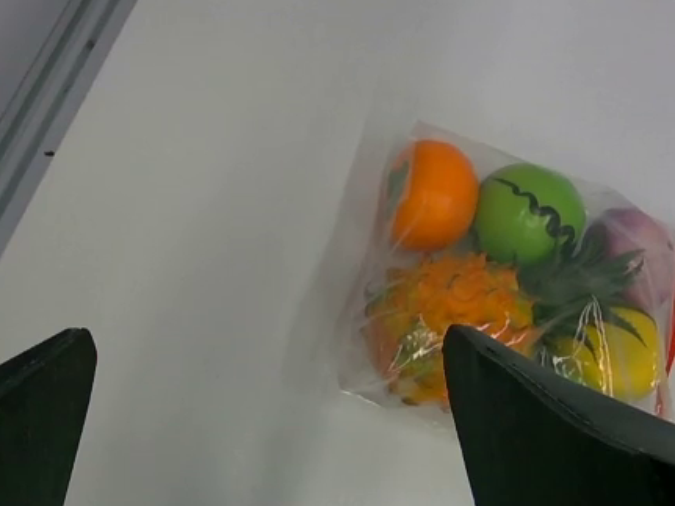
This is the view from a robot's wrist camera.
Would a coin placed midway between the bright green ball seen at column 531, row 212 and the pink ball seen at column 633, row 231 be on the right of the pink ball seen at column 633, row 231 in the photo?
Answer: No.
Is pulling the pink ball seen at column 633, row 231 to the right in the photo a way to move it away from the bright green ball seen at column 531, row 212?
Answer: Yes.
